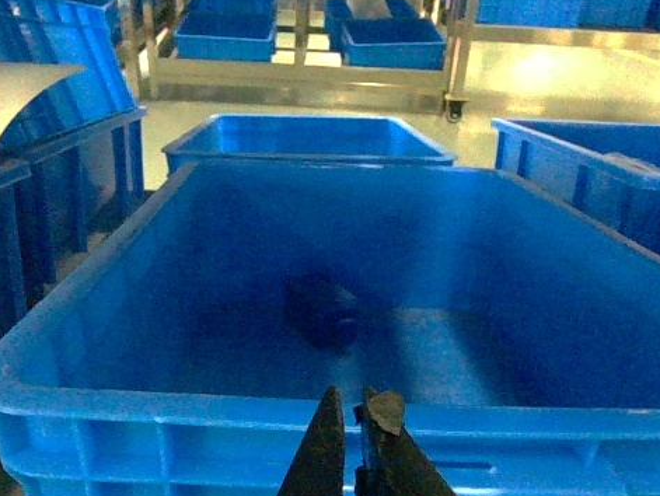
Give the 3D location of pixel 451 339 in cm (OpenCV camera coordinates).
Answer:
(11.8, 8.9, 55.1)

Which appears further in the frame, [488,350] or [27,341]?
[488,350]

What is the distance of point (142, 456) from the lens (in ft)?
0.56

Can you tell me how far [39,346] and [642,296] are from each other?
1.048 feet

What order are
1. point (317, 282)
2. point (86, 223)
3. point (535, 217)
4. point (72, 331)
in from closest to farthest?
point (72, 331) → point (535, 217) → point (317, 282) → point (86, 223)

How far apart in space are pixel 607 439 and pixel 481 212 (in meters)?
0.42

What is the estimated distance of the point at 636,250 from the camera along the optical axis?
1.137ft

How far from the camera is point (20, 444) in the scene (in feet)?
0.57

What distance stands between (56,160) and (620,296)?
576 mm

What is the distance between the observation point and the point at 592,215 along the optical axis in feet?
2.22

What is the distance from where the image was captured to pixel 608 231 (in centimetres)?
38.2

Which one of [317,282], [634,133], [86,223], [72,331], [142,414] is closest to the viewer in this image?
[142,414]

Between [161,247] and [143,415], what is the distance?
247mm

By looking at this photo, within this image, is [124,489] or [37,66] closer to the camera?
[124,489]

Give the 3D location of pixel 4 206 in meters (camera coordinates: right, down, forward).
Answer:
(-0.290, -0.037, 0.494)

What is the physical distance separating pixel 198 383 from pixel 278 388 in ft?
0.22

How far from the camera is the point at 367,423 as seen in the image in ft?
0.29

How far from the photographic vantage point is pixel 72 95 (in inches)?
27.40

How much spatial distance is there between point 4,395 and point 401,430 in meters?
0.13

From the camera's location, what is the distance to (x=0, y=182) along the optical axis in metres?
0.47

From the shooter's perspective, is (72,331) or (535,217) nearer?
(72,331)

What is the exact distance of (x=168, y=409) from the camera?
6.39 inches

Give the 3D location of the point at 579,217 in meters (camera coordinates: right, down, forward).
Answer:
(0.178, -0.021, 0.415)
